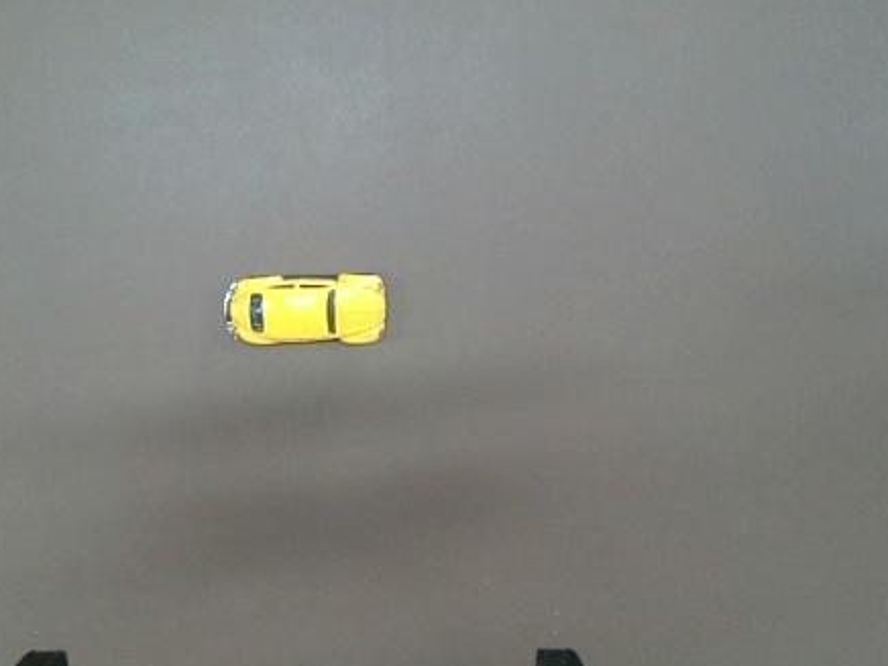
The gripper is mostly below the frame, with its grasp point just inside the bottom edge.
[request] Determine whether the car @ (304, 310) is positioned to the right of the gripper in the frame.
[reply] No
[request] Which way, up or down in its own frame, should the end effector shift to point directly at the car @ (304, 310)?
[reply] Up
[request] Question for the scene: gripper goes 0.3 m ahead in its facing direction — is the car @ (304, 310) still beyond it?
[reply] Yes
